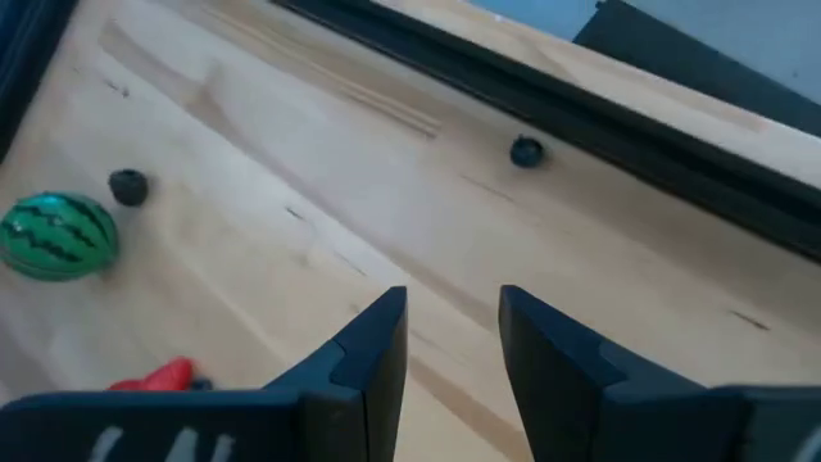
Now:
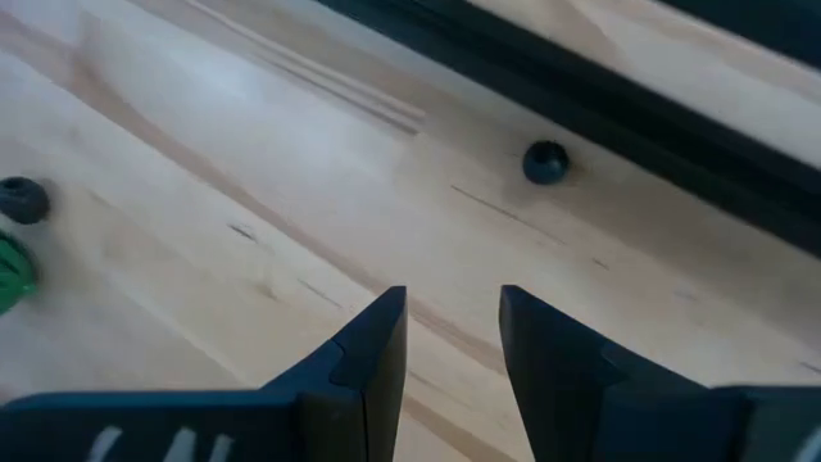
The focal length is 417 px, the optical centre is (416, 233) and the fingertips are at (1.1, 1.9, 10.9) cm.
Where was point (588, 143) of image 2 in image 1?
[557, 140]
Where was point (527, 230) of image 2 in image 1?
[513, 207]
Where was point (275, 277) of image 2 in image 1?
[313, 250]
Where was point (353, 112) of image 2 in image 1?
[392, 123]
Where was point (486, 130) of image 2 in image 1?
[487, 134]
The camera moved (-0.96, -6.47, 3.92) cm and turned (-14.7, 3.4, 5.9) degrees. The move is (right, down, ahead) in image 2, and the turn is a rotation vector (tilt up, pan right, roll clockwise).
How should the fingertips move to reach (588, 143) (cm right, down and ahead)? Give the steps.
Match in image 1: (557, 140)
Lens distortion: small
Corrected for the turn = (557, 140) rotated by (14.7, -3.4, -5.9) degrees = (526, 7)
Disparity in y = 7 - 143 = -136 px
Pixels from centre = 7 - 233 = -226 px
Depth = (focal length * move down - pixels from centre * move ahead) / disparity = (417 * (-6.47) - (-226) * 3.92) / (-136) = (-2697.99 - (-885.92)) / (-136) = -1812.07 / (-136) = 13.3 cm
Right of the camera = (x - centre x) * depth / focal length = (588 - 416) * 13.3 / 417 = 5.5 cm
Down from the camera = (y - centre y) * depth / focal length = (143 - 233) * 13.3 / 417 = -2.9 cm
From the fingertips = (right, down, depth) - fingertips = (5.5, -2.9, 13.3) - (1.1, 1.9, 10.9) = (4.4, -4.8, 2.4) cm
Is that point where the fingertips would close? no
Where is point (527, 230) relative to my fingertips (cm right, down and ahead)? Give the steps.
Match in image 1: (513, 207)
Lens distortion: small
Corrected for the turn = (513, 207) rotated by (14.7, -3.4, -5.9) degrees = (483, 87)
Disparity in y = 87 - 230 = -143 px
Pixels from centre = 87 - 233 = -146 px
Depth = (focal length * move down - pixels from centre * move ahead) / disparity = (417 * (-6.47) - (-146) * 3.92) / (-143) = (-2697.99 - (-572.32)) / (-143) = -2125.67 / (-143) = 14.9 cm
Right of the camera = (x - centre x) * depth / focal length = (527 - 416) * 14.9 / 417 = 4.0 cm
Down from the camera = (y - centre y) * depth / focal length = (230 - 233) * 14.9 / 417 = -0.1 cm
From the fingertips = (right, down, depth) - fingertips = (4.0, -0.1, 14.9) - (1.1, 1.9, 10.9) = (2.9, -2.0, 4.0) cm
Is that point where the fingertips would close? no
